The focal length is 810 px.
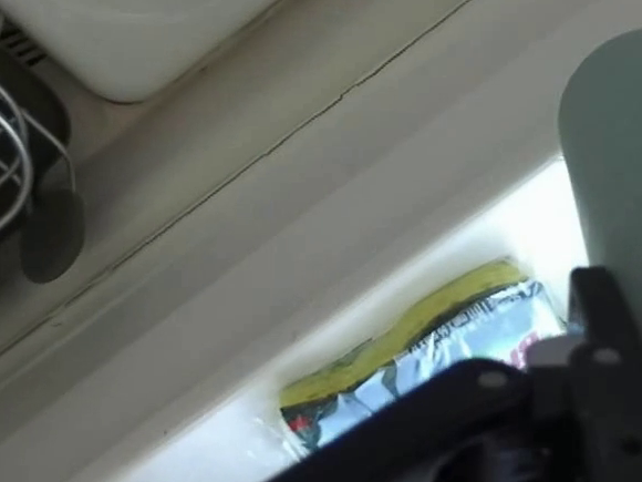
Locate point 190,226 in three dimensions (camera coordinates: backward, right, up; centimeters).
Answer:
(-48.8, -7.2, 0.8)

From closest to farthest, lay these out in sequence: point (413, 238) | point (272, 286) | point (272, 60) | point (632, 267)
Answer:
point (632, 267)
point (413, 238)
point (272, 286)
point (272, 60)

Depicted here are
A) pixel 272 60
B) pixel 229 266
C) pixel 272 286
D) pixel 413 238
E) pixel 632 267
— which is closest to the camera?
pixel 632 267

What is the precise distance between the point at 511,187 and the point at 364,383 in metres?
0.096

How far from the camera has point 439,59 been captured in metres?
0.439

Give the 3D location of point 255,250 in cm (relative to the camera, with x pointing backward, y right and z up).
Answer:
(-42.3, -3.2, -0.5)

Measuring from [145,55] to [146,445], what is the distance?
25.4cm

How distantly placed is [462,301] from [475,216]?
34mm

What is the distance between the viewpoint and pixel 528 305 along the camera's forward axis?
31.4cm

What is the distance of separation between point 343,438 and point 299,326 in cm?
22.7

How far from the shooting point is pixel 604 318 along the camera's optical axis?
5.39 inches

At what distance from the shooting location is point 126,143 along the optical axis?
21.21 inches

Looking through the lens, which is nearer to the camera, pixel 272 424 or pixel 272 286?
pixel 272 424

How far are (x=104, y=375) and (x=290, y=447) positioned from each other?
13.6 centimetres

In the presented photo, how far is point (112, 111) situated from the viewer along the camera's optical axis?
542mm

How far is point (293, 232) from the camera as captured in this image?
410 mm

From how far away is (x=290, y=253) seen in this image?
1.292ft

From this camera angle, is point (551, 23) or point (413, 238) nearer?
point (413, 238)

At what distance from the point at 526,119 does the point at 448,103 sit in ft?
0.222

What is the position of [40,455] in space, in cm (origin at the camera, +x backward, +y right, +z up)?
(-41.5, -12.9, -10.1)

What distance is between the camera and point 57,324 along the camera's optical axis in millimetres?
512

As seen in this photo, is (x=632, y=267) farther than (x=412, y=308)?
No

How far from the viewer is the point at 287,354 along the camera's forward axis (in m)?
0.332
